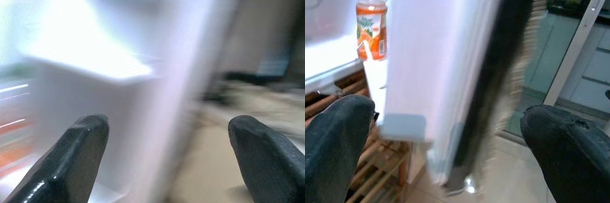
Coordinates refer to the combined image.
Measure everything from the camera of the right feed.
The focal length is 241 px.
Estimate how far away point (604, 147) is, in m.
0.064
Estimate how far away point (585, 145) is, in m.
0.067
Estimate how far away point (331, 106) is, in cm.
8.1
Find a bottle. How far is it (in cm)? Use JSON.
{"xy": [372, 5], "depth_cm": 41.3}
